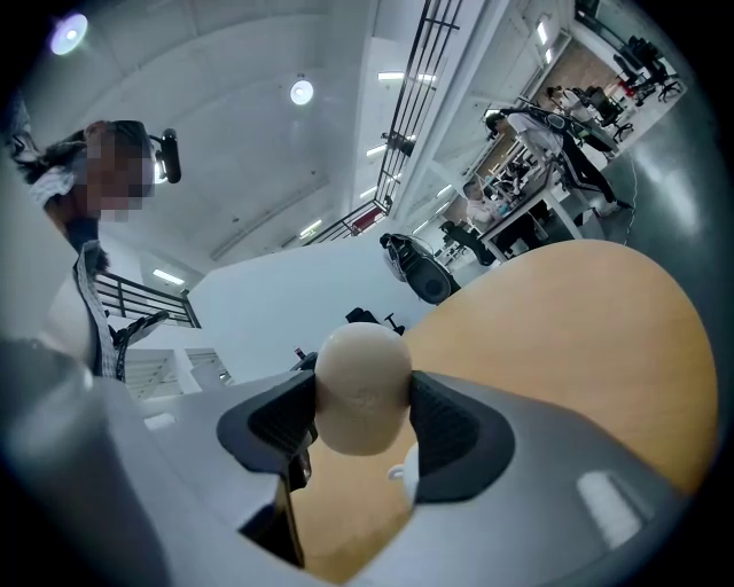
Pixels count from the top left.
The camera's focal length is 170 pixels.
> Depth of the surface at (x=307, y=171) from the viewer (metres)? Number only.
4.48
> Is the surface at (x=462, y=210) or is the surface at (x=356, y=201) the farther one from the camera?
surface at (x=356, y=201)
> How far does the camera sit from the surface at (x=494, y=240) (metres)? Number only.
1.54
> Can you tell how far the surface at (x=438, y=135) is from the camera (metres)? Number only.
2.32
